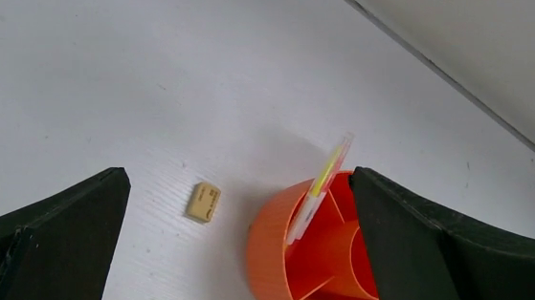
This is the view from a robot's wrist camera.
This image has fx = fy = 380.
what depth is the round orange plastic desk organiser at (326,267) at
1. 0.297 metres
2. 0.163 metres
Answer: 1
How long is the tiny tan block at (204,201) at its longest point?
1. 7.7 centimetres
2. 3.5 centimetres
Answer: 2
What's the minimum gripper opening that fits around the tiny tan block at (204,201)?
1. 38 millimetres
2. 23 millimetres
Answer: 2
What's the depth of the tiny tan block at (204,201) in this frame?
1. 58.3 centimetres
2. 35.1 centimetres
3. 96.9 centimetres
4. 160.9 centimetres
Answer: 2
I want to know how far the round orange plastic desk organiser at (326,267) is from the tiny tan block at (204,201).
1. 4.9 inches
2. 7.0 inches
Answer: 1
